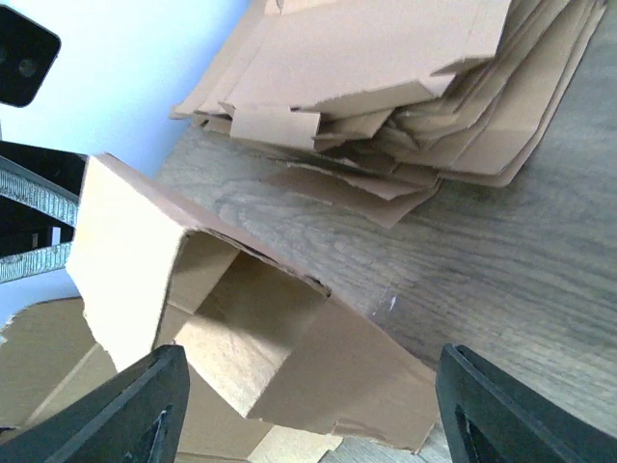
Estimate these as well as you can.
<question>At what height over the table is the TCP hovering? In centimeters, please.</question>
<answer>Around 19.5 centimetres.</answer>
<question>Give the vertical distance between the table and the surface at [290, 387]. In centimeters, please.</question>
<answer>Around 15.6 centimetres.</answer>
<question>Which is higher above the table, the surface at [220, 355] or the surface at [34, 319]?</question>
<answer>The surface at [34, 319].</answer>
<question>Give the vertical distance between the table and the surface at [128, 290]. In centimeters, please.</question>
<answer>Around 22.4 centimetres.</answer>
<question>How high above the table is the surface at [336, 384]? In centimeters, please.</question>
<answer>Around 13.1 centimetres.</answer>
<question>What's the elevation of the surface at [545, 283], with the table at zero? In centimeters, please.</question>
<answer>Around 0.0 centimetres.</answer>
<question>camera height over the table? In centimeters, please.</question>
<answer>Around 27.9 centimetres.</answer>
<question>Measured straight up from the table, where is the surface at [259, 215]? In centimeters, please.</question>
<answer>Around 0.0 centimetres.</answer>
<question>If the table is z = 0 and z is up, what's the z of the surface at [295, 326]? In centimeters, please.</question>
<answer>Around 16.9 centimetres.</answer>
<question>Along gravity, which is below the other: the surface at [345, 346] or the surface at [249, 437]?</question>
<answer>The surface at [249, 437].</answer>
